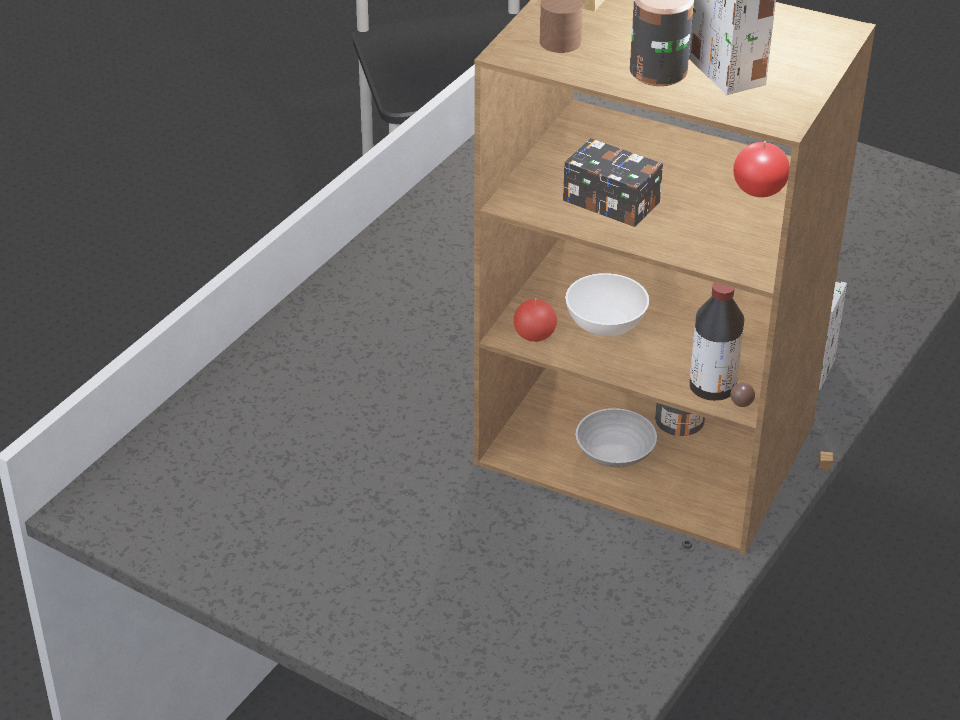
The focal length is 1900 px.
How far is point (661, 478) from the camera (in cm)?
286.5
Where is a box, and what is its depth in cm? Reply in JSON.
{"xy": [612, 182], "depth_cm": 254.0}
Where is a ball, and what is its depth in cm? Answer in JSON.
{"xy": [742, 394], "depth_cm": 261.4}
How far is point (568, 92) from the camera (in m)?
2.784
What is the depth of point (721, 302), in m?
2.561
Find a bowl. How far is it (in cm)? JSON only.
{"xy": [607, 303], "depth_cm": 280.0}
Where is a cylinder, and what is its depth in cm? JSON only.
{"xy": [561, 25], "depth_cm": 243.4}
